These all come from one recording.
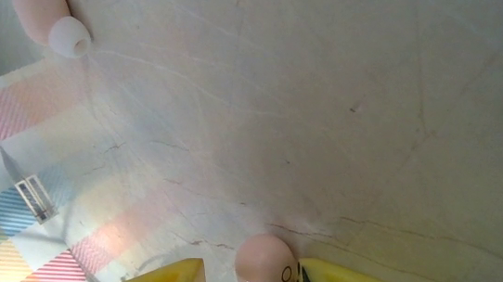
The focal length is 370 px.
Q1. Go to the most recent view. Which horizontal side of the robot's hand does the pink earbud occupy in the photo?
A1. Left.

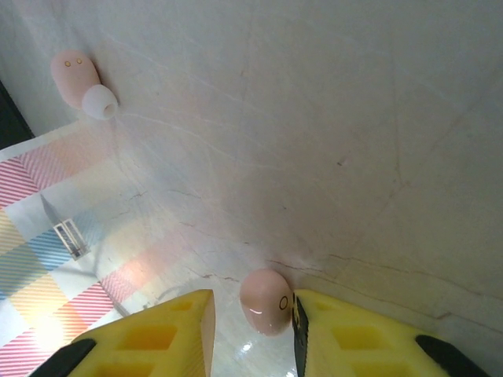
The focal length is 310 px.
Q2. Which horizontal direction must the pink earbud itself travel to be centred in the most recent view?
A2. Right.

